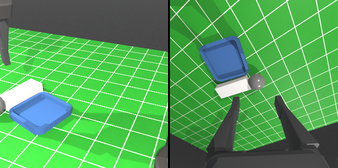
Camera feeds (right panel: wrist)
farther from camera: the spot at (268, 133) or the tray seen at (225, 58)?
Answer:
The spot at (268, 133)
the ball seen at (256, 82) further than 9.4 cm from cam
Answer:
Yep
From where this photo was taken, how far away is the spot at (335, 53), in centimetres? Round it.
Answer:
22 cm
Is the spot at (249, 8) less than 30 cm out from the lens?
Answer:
Yep
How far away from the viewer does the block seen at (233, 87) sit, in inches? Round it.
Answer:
9 in
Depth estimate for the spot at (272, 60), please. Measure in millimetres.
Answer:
222 mm
